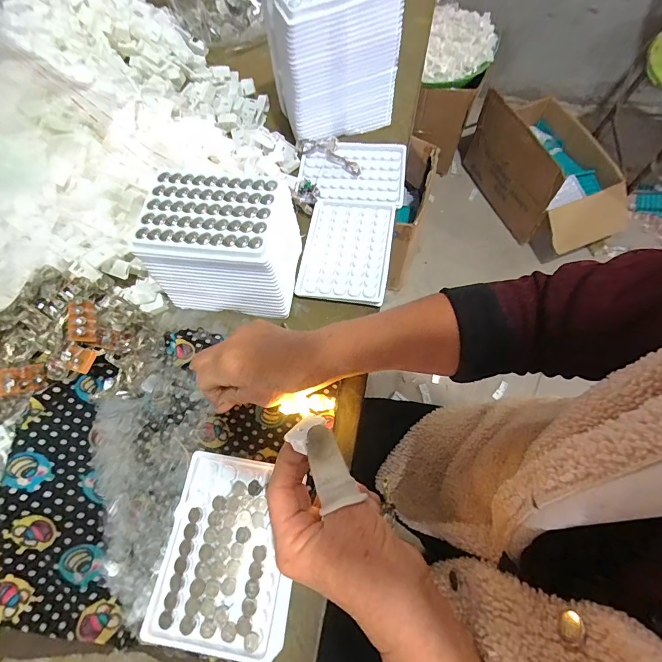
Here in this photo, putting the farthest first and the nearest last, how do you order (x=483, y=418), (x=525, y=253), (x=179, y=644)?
(x=525, y=253)
(x=483, y=418)
(x=179, y=644)

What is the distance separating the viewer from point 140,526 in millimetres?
332

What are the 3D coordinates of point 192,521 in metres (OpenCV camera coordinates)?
(-0.110, 0.150, 0.303)

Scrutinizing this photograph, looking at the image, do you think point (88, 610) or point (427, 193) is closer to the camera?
point (88, 610)

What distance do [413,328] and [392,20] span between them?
335 millimetres

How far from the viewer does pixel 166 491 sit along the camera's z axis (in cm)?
34.4

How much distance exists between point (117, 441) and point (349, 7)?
480 mm

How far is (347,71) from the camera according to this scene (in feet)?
1.426

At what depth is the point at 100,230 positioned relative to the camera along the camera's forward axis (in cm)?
41.0

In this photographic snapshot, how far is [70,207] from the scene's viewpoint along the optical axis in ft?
1.313

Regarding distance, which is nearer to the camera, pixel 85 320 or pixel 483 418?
pixel 85 320

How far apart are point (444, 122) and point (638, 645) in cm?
131.2

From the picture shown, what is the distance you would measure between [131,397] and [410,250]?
101.3 cm

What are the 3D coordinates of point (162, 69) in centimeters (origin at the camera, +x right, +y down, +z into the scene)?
(-24.3, -37.7, 55.3)

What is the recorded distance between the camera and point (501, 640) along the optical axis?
0.227 m

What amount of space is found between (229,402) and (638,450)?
29.0cm

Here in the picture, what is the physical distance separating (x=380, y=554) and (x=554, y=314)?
0.223 metres

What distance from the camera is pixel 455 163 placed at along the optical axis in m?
1.370

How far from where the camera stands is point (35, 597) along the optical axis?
31.1 centimetres

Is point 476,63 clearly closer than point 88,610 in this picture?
No

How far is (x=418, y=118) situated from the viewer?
46.68 inches

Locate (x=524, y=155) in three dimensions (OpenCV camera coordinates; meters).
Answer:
(0.540, -0.491, 1.073)

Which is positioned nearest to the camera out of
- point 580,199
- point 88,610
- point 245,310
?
point 88,610
